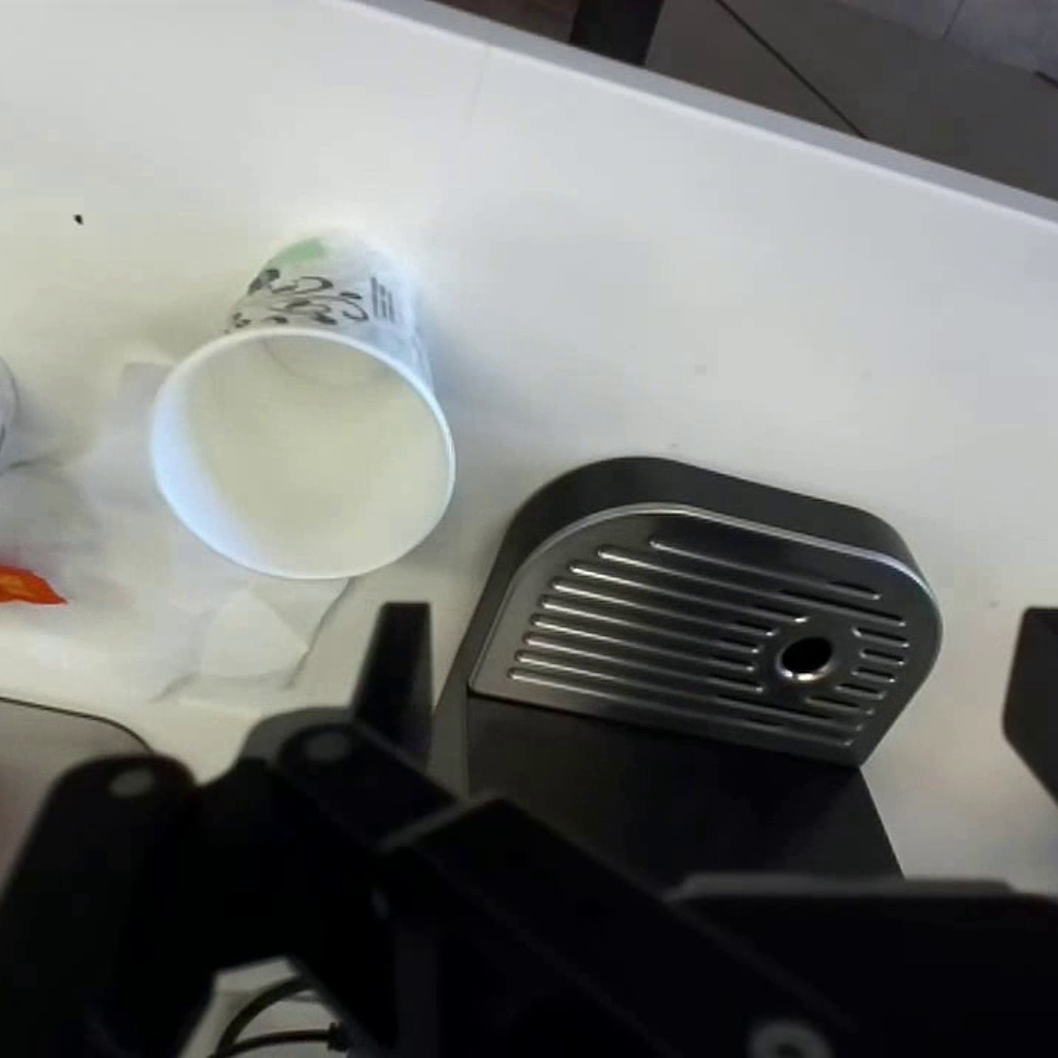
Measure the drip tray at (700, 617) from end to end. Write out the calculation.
Actual span ≈ 20.1 cm
Endpoints: (495, 564), (937, 645)
Span in the image = √((937 - 495)² + (645 - 564)²) = 449 px
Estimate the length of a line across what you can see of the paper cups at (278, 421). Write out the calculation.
Actual span ≈ 8.6 cm
Endpoints: (151, 456), (430, 380)
Span in the image = √((430 - 151)² + (456 - 380)²) = 289 px
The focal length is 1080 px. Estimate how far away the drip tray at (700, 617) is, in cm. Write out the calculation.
Distance = focal length × actual span / span in the image = 1080 × 20.1 / 449 = 48.3 cm
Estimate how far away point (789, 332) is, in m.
0.428
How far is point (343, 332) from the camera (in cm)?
30.9
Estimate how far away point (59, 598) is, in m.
0.462
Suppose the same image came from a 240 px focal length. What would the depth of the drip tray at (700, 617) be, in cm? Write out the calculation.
Distance = focal length × actual span / span in the image = 240 × 20.1 / 449 = 10.7 cm
